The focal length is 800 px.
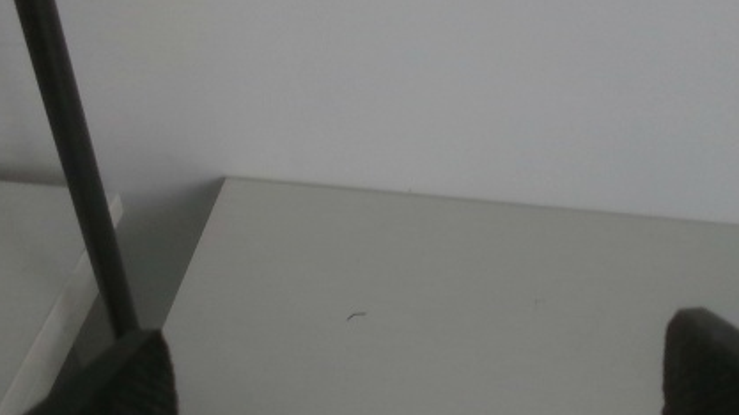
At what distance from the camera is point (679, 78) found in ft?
2.036

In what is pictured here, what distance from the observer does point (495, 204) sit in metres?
0.724

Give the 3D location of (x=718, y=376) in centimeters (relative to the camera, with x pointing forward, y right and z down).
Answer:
(9.9, 4.3, 2.1)

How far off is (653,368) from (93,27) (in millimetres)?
507

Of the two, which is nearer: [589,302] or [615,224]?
[589,302]

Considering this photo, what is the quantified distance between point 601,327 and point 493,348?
8.8 cm

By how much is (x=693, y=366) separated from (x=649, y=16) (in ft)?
1.750

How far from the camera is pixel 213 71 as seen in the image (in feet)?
2.193

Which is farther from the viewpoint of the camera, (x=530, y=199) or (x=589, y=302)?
(x=530, y=199)

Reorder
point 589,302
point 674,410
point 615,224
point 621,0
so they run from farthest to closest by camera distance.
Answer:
point 615,224 → point 589,302 → point 621,0 → point 674,410

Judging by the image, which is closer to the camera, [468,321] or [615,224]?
[468,321]

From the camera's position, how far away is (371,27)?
0.620 meters

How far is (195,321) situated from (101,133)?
0.704 ft

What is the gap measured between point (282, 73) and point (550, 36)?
0.715 ft

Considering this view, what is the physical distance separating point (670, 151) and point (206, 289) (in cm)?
40.1

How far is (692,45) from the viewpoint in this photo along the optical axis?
60.0 centimetres

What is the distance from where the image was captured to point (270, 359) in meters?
0.597

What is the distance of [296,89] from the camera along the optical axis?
2.197 feet

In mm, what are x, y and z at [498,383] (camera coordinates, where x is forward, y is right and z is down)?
(579, 93, 126)

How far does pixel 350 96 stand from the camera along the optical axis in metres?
0.669

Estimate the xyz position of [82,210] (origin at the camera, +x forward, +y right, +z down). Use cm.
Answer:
(49.3, -17.3, 0.1)

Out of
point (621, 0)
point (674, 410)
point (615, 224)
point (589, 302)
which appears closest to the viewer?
point (674, 410)

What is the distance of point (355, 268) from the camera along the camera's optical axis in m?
0.663
